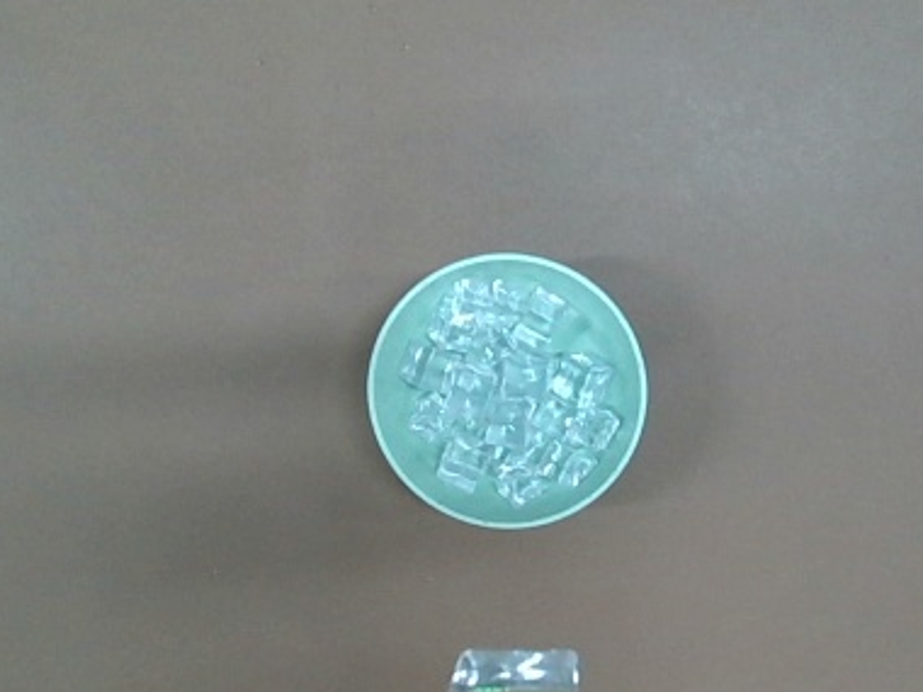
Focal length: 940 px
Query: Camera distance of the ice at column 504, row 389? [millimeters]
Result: 481
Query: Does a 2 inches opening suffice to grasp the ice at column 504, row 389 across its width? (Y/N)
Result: N
